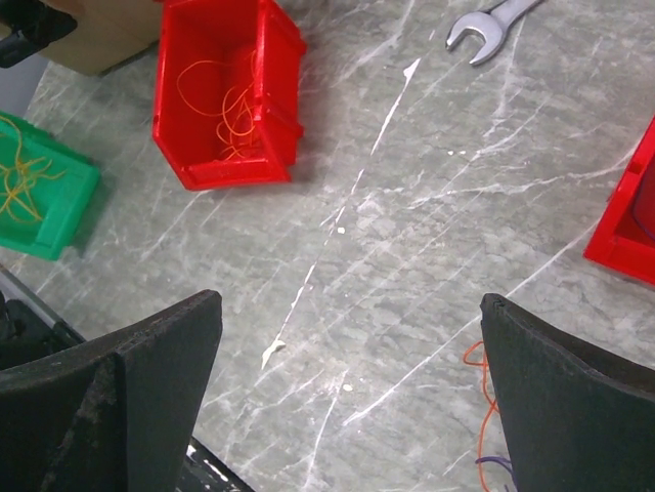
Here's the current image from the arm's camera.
The distance between the lens and pixel <438, 427> is 359 millimeters.
From the lens, pixel <53, 306> is about 574 millimeters away.
In this image, the depth of pixel <645, 301> is roughly 307 millimeters.
The image puts pixel <194, 403> at a depth of 129 millimeters.
The camera sees pixel <593, 135> at a depth of 336 millimeters.
The estimated distance from pixel <194, 403> to pixel <438, 427> is 284 millimeters.
The z-distance from the camera to pixel <273, 273> is 445 millimeters.
Pixel <68, 365> has a depth from the camera of 87 millimeters.
